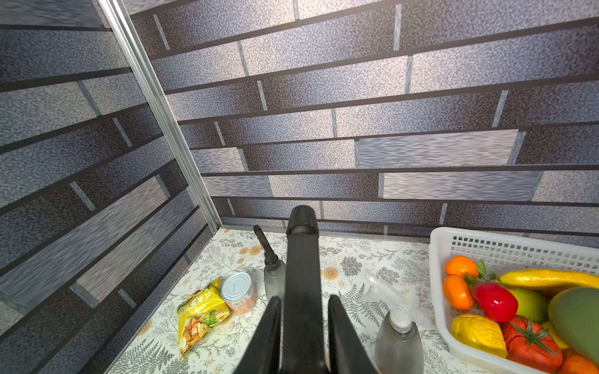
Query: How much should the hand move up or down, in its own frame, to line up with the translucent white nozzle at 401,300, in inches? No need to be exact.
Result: Shift 7in down.
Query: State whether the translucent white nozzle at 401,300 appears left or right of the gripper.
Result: Confirmed: right.
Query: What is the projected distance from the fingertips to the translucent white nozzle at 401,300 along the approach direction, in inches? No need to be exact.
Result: 5in in the pointing direction.
